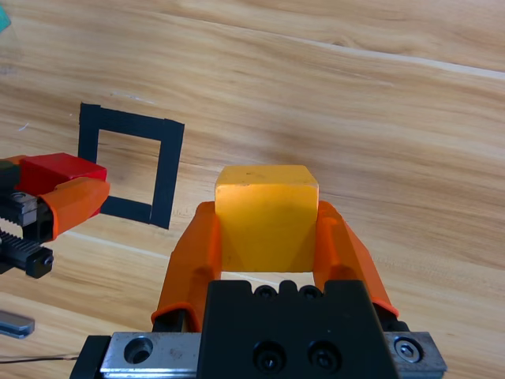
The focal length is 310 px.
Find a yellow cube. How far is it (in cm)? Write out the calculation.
Location: (265, 203)
Opposite edges: (218, 218), (316, 218)
Apparent size = 316 − 218 = 98 px
True size ≈ 3.9 cm
Depth = focal length × true size / apparent size = 310 × 3.9 / 98 = 12.3 cm
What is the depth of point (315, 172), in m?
0.272
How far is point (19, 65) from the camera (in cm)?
28.7
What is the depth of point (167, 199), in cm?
29.4
